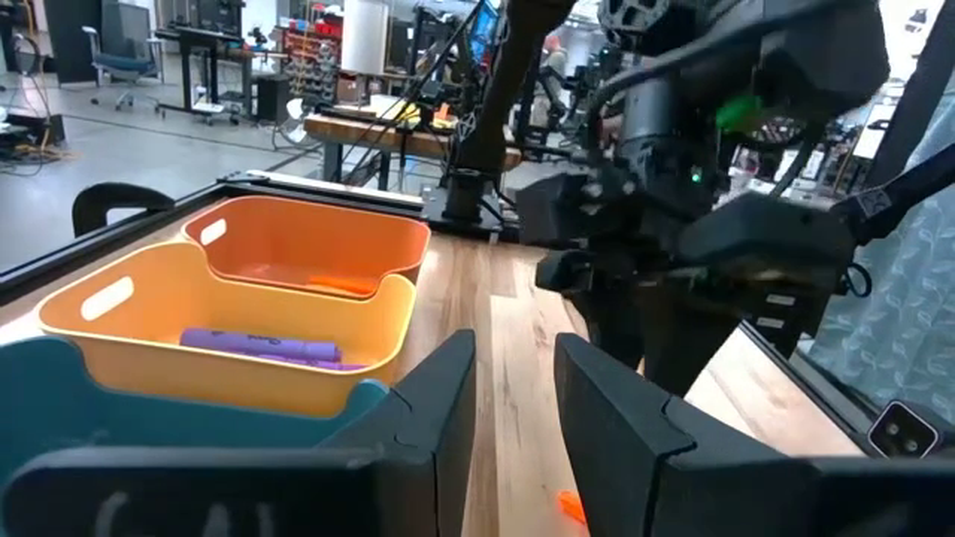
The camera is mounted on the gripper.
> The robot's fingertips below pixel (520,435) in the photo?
no
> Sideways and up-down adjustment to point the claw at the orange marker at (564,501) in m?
0.042m to the right, 0.186m down
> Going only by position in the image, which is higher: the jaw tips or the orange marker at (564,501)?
the jaw tips
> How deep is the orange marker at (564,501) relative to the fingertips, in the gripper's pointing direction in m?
0.141m
